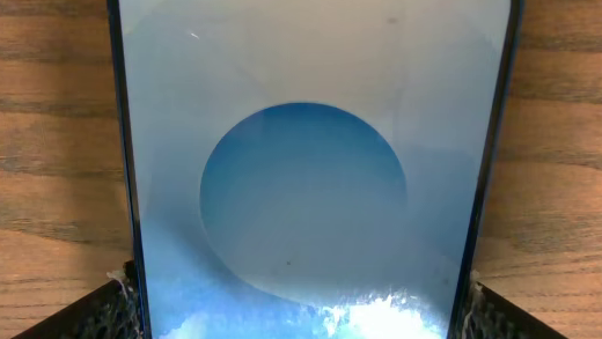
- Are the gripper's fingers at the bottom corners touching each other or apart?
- Spread apart
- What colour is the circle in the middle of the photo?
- Blue
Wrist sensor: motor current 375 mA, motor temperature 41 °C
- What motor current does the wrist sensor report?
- The motor current is 375 mA.
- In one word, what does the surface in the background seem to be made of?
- Wood
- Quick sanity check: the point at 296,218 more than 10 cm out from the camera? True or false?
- False
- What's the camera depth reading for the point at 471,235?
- 8.1 cm
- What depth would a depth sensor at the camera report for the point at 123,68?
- 7.1 cm
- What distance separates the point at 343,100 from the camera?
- 7.1 cm
